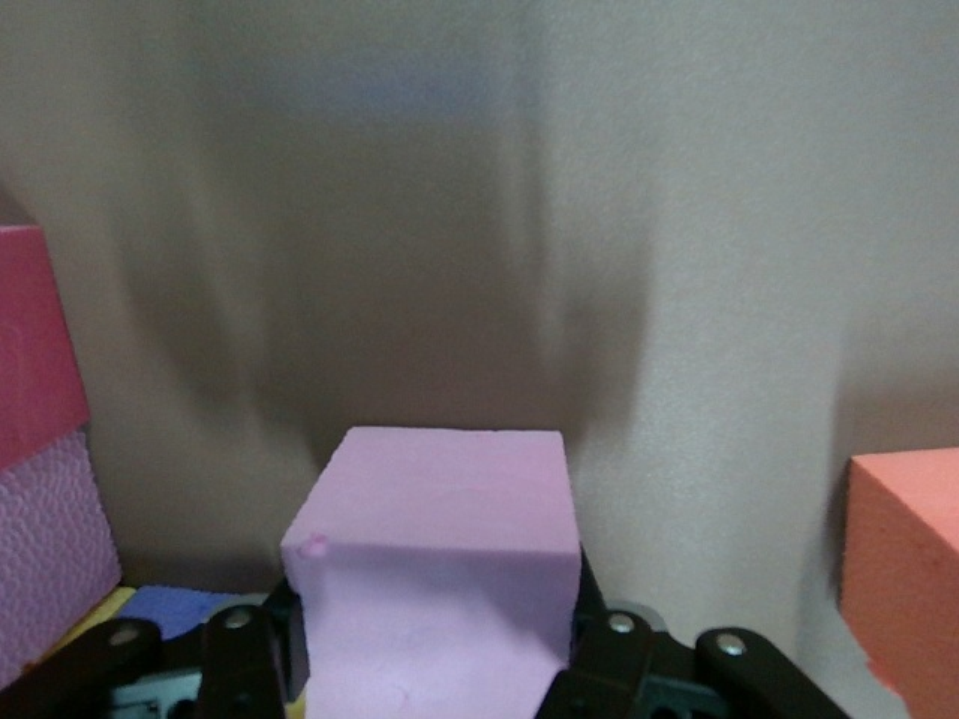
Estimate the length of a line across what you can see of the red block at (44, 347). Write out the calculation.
Actual span ≈ 5.8 cm
Endpoints: (44, 244), (44, 448)
Span in pixels = 448 − 244 = 204 px
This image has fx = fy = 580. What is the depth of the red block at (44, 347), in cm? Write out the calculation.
Distance from the camera = focal length × actual span / span in pixels = 580 × 5.8 / 204 = 16.5 cm
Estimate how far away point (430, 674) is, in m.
0.122
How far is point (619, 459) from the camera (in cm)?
17.2
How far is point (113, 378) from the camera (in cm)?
17.6
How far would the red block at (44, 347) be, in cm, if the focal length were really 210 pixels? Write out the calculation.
Distance from the camera = focal length × actual span / span in pixels = 210 × 5.8 / 204 = 6.0 cm
